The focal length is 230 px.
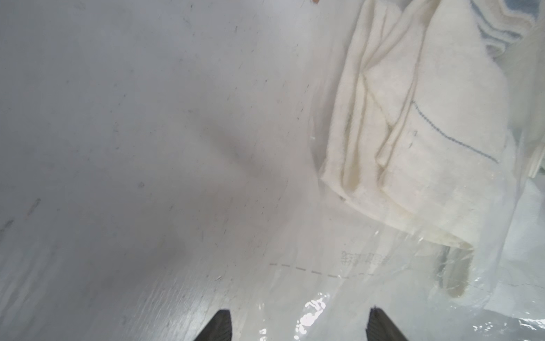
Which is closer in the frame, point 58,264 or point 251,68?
point 58,264

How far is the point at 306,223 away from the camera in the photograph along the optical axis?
0.509 feet

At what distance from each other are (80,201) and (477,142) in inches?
10.23

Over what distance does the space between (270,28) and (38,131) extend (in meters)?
0.123

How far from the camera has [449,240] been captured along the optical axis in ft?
0.605

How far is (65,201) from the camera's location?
99 mm

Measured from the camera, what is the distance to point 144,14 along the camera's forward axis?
0.369 feet

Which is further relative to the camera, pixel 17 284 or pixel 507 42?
pixel 507 42

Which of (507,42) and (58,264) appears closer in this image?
(58,264)

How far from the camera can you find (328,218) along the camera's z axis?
16.3 centimetres

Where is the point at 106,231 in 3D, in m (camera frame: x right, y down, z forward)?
(-0.073, 0.026, 0.105)

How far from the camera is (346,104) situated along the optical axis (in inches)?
6.30

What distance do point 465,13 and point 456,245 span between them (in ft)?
0.574

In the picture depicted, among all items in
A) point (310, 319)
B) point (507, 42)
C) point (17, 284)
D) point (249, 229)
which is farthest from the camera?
point (507, 42)

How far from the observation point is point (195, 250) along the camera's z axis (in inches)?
4.84

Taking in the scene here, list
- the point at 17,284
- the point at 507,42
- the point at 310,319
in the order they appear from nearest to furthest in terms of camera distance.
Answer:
the point at 17,284
the point at 310,319
the point at 507,42

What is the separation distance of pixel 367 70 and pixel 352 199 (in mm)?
81

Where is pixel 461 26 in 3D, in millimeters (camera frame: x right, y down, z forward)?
(150, -107, 183)

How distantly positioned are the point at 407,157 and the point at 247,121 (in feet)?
0.367

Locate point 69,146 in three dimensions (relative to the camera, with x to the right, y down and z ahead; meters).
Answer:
(-0.084, -0.009, 0.100)

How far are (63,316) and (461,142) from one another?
10.12 inches

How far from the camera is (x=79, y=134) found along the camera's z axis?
101mm

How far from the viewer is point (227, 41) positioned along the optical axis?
131 mm
